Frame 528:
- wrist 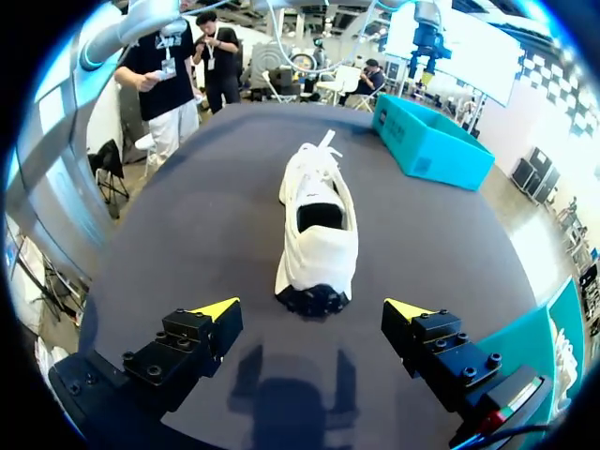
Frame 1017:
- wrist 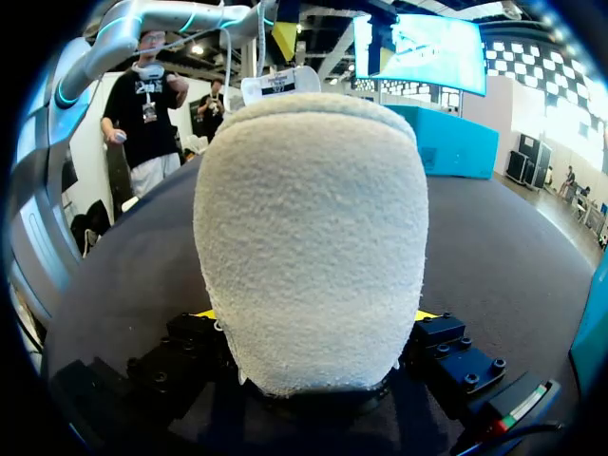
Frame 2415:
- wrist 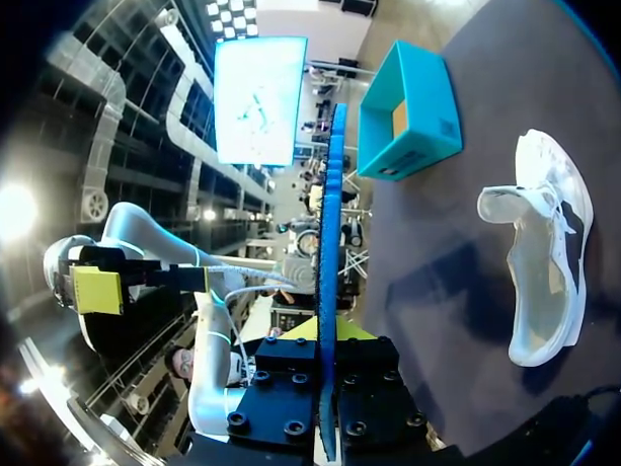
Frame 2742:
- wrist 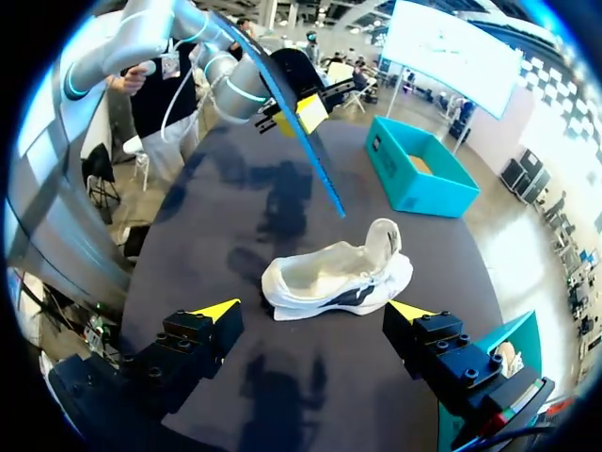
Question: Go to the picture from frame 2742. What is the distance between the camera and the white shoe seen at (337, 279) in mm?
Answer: 323

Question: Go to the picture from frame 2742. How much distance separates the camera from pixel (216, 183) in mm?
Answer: 487

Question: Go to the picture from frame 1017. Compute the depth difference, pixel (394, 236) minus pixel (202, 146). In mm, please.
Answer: -3409

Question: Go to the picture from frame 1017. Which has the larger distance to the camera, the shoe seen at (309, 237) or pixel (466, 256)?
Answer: pixel (466, 256)

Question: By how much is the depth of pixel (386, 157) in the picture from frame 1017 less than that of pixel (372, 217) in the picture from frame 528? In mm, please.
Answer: 288

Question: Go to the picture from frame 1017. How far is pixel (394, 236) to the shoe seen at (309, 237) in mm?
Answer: 22

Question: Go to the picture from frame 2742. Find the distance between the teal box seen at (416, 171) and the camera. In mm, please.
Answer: 420

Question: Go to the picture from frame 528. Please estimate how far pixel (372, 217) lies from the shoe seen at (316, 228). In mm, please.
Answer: 211

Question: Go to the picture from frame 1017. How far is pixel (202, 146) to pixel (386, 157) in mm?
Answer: 4580

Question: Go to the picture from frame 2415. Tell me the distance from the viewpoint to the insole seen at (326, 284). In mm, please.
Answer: 67

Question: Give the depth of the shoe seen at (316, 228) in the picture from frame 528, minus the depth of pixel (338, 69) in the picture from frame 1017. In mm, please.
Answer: -3949

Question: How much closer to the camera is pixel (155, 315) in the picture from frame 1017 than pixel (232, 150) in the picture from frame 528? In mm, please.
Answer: 328

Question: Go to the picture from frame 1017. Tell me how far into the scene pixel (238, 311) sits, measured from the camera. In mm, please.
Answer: 54

